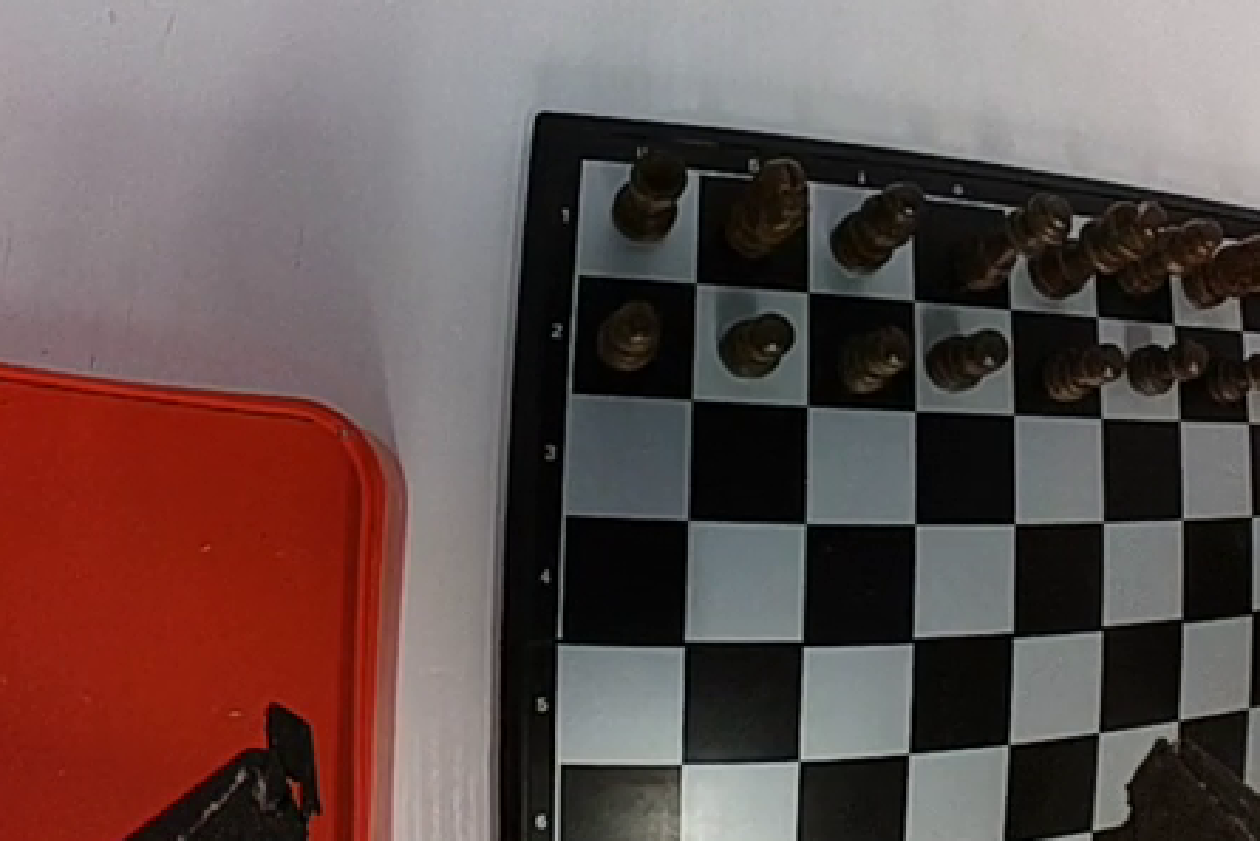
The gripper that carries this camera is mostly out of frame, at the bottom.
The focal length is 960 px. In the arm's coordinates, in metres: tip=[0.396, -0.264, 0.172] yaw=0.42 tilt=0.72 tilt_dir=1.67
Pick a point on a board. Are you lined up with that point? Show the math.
Board: pixel (915, 598)
Spot straight below the gripper: (561, 660)
Gap right in the picture ≈ 0.095 m
Gap up in the picture ≈ 0.014 m
Picture right, in the arm's axes = (cos(yaw), sin(yaw)) = (cos(0.42), sin(0.42)) = (0.913, 0.408)
Picture up, in the arm's axes = (-sin(yaw), cos(yaw)) = (-0.408, 0.913)
Move = gap right * picture right + gap up * picture up = 0.095 * (0.913, 0.408) + 0.014 * (-0.408, 0.913) = (0.081, 0.052) m
Goal = tip + move = (0.396, -0.264) + (0.081, 0.052) = (0.477, -0.212) m
Distance to move = sqrt(0.081^2 + 0.052^2) = 0.096 m
Lined up (within 0.02 m)? 0.096 >= 0.02, so no
